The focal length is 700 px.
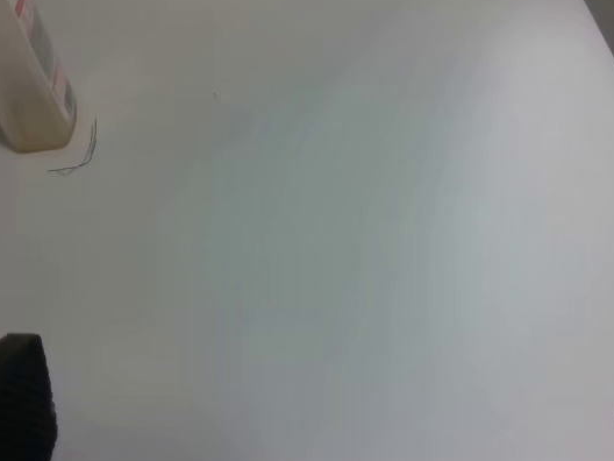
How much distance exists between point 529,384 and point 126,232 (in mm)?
246

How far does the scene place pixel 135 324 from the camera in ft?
1.27

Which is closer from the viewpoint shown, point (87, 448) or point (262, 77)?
point (87, 448)

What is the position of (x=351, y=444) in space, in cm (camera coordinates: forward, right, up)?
(34.3, 2.2, -10.4)

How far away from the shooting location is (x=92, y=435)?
0.35 metres

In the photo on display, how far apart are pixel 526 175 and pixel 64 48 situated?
35.0 centimetres

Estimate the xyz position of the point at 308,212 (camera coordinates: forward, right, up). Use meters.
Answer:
(0.431, 0.001, 0.011)

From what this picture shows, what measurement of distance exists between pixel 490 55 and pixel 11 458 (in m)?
0.47

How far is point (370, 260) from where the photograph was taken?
0.41m

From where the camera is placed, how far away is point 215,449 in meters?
0.34

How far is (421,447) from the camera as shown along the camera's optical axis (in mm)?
340

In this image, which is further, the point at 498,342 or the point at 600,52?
the point at 600,52

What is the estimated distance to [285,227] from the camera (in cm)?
42.5

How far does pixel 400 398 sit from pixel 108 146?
0.26 meters

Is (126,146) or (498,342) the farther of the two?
(126,146)

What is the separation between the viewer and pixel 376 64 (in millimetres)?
512

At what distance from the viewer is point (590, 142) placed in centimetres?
45.7
